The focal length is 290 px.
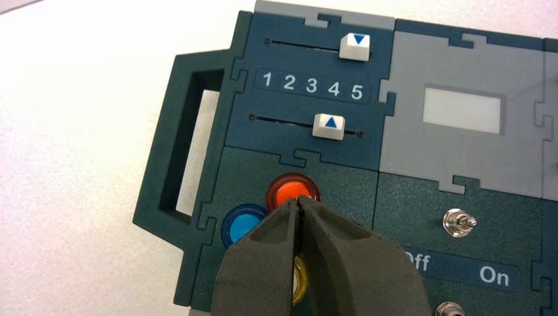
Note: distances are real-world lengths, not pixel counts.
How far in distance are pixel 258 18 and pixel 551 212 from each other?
0.226m

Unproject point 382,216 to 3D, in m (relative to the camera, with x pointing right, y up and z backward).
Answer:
(0.064, -0.034, -0.174)

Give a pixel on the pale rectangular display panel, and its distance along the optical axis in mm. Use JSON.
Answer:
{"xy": [462, 110], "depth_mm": 185}

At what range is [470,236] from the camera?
0.170m

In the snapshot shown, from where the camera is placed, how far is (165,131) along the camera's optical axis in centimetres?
18.9

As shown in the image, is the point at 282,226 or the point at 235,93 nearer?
the point at 282,226

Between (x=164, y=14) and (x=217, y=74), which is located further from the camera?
(x=164, y=14)

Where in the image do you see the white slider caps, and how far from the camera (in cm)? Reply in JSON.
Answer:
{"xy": [328, 127], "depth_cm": 17.0}

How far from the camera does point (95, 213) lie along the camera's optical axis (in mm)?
268

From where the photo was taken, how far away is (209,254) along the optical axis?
0.568ft

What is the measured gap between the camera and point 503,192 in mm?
175

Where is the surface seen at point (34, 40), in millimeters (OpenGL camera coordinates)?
(-262, 129, -303)

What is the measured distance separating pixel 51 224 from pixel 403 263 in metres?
0.316

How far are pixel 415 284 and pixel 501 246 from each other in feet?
0.465

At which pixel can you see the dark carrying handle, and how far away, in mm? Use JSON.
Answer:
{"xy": [168, 141], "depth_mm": 188}

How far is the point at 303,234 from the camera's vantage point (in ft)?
0.409

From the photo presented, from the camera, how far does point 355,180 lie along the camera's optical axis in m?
0.178

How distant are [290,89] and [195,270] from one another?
130 mm

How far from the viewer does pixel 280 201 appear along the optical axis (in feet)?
0.555

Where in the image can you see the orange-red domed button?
(293, 191)

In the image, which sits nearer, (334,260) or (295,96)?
(334,260)
